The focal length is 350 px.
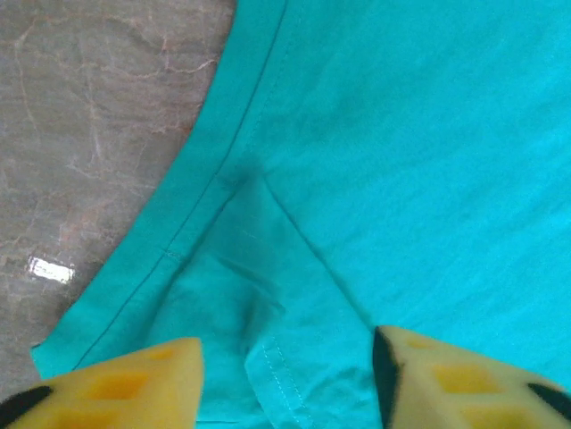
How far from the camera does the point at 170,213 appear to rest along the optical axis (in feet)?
0.432

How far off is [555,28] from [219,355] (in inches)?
7.52

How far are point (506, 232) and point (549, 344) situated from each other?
9.0 cm

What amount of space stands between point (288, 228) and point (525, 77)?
0.372ft

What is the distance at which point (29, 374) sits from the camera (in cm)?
14.5

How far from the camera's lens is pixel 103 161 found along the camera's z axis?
122mm

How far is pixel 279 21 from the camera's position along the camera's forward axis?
0.382ft

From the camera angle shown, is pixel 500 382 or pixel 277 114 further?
pixel 277 114

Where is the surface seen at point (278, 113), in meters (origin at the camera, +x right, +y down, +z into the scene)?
(-0.001, -0.036, 0.126)

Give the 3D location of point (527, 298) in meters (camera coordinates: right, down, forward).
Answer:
(0.131, 0.044, 0.185)

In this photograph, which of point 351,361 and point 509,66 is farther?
point 351,361

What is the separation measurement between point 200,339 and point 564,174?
0.595ft

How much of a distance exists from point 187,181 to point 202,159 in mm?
10

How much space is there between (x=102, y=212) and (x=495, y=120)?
160 mm

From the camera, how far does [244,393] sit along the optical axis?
6.65 inches

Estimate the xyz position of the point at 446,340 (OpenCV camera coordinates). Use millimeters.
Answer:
(87, 65, 183)

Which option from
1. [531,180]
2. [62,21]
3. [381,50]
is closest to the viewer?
[62,21]

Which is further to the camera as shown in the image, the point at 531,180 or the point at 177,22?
the point at 531,180

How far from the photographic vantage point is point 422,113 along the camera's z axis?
13.7cm

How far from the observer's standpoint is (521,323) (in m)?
0.191

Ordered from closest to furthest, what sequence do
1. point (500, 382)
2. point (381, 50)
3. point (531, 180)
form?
point (500, 382) → point (381, 50) → point (531, 180)

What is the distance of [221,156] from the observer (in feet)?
0.422

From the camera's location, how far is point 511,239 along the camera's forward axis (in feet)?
0.552
